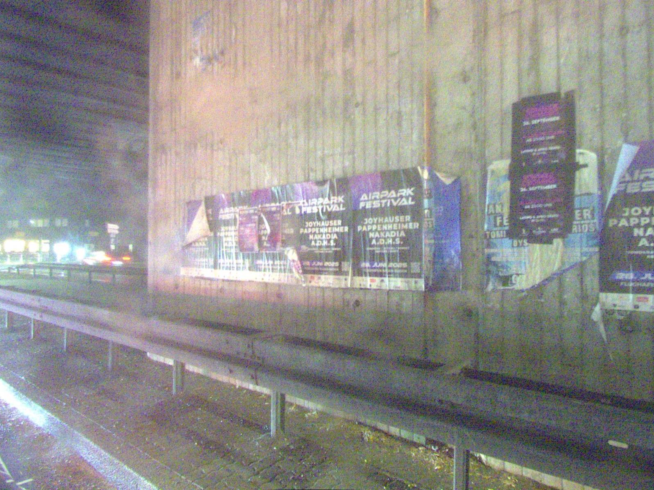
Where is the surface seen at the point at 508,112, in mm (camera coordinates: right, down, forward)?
(1081, -773, 2472)

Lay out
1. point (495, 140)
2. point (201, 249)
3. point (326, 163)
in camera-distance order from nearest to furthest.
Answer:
point (495, 140), point (326, 163), point (201, 249)

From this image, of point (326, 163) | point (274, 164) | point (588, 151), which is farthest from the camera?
point (274, 164)

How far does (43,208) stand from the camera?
56.1 m

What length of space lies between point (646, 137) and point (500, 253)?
885 mm

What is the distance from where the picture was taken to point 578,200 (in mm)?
2223

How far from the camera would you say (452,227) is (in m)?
2.71

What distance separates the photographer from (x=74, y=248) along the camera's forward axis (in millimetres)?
55265

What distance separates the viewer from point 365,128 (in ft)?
10.0

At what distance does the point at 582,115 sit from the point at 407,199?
3.62 ft

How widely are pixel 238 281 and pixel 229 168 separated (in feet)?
3.61

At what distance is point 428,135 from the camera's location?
2787 millimetres

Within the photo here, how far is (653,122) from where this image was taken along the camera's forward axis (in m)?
2.07

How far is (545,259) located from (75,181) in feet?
75.7

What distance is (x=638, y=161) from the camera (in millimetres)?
2086

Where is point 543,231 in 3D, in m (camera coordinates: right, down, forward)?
(1.21, -0.07, 2.34)

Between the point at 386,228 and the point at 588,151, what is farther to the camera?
the point at 386,228

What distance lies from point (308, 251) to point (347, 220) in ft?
1.51

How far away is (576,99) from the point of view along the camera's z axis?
2.25 meters

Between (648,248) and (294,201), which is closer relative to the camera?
(648,248)

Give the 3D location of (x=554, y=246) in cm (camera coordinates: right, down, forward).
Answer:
(127, 0, 232)

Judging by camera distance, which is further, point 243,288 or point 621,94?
point 243,288

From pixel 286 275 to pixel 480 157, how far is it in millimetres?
1803
